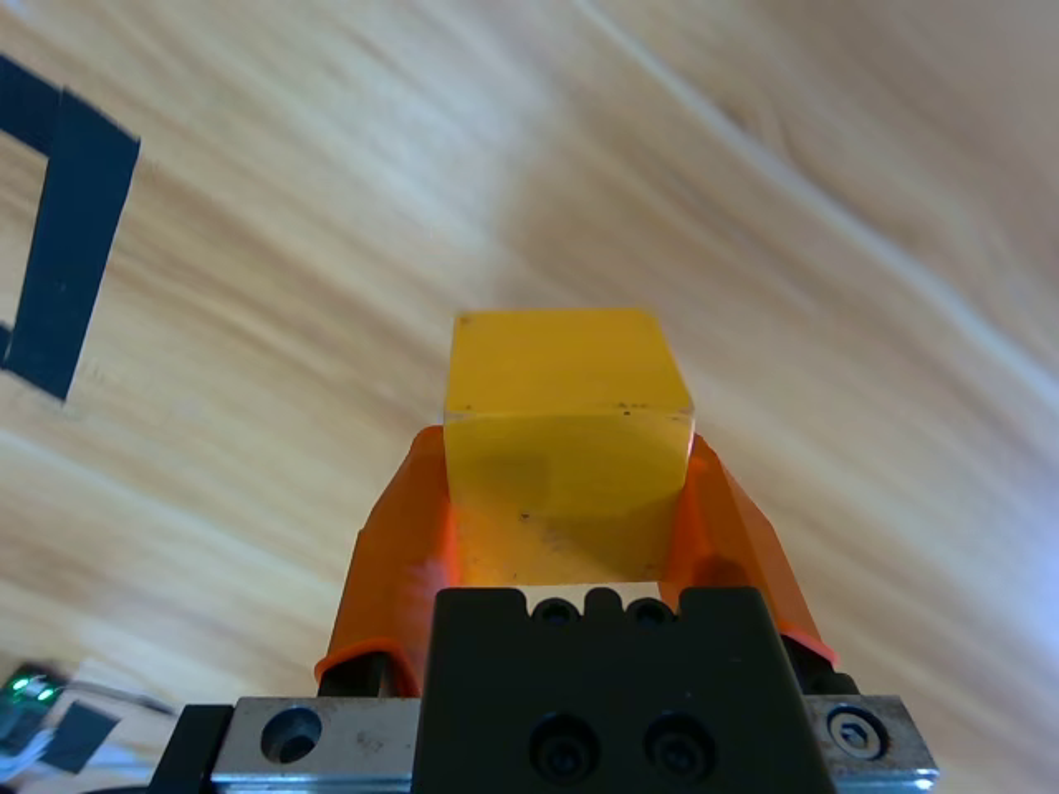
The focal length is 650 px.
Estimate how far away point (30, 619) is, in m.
0.291
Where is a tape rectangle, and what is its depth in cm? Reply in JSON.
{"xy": [58, 224], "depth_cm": 17.8}
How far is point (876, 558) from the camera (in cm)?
22.1
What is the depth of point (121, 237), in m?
0.179
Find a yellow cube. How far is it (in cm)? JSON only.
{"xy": [566, 430], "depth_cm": 11.1}
